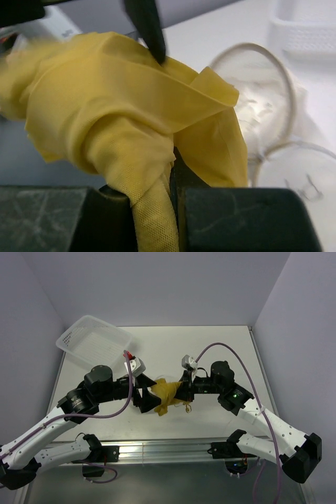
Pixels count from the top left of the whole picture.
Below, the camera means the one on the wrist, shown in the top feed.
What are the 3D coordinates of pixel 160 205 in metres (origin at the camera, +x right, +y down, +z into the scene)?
(-0.004, 0.029, 0.073)

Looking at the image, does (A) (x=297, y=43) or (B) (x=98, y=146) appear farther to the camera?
(A) (x=297, y=43)

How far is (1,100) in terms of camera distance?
10.9cm

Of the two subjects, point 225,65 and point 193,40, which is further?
point 193,40

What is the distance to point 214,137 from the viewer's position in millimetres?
147

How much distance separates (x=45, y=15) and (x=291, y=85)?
0.32 meters

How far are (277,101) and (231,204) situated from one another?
35.7 cm

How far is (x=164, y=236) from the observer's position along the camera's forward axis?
2.70 inches

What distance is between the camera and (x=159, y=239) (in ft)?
0.22

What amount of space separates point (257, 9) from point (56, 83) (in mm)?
670

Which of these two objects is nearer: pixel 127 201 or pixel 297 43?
pixel 127 201

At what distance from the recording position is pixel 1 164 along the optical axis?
0.58 meters

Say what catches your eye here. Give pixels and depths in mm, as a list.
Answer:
- bra (105,120): 86 mm
- laundry bag (270,99): 360 mm

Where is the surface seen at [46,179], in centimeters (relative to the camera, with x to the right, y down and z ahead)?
(-31.3, 13.5, 50.7)

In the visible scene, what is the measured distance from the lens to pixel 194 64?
1.841ft

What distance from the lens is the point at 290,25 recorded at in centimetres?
39.2

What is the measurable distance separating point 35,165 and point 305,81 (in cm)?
68.8

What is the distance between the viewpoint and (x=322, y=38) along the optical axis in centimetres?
41.0
